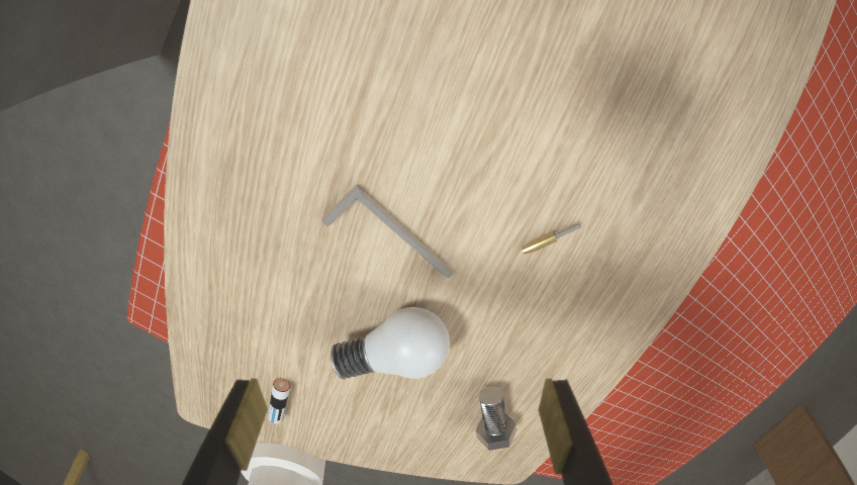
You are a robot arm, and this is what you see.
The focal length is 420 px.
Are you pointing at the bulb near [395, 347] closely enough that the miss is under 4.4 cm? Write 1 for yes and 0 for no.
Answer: 0
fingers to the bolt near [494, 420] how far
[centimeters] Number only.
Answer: 21.2
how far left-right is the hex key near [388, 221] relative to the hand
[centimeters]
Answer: left 1.2
